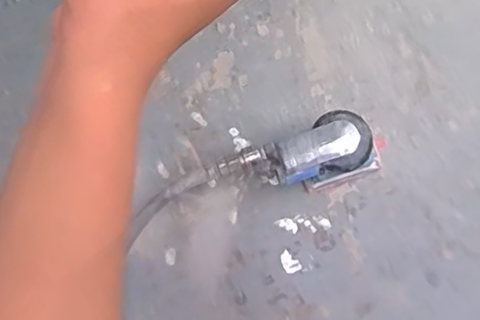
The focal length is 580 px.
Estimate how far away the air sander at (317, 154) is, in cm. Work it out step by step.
Edge pixels: (256, 171), (372, 130)
Actual size ≈ 13.8 cm
Size in pixels = √((372 − 256)² + (171 − 130)²) = 123 px
Depth = focal length × actual size ÷ size in pixels = 580 × 13.8 ÷ 123 = 65.1 cm
